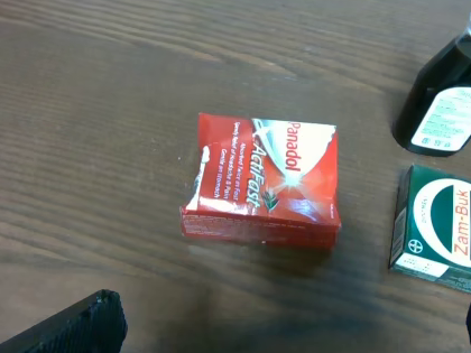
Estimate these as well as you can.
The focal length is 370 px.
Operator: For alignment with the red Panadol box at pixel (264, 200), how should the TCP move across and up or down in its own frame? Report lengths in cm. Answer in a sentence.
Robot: Move 1 cm left and 2 cm down.
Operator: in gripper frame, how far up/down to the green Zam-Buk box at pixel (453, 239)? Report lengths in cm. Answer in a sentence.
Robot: The gripper should go 4 cm down.
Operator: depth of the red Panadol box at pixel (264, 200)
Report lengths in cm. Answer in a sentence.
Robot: It's 19 cm away.
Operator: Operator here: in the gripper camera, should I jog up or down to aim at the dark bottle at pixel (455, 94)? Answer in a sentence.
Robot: It's up.
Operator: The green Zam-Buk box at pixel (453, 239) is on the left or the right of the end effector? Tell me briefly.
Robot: Hmm, right.
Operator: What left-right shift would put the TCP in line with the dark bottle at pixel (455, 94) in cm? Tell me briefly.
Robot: Maybe 10 cm right.
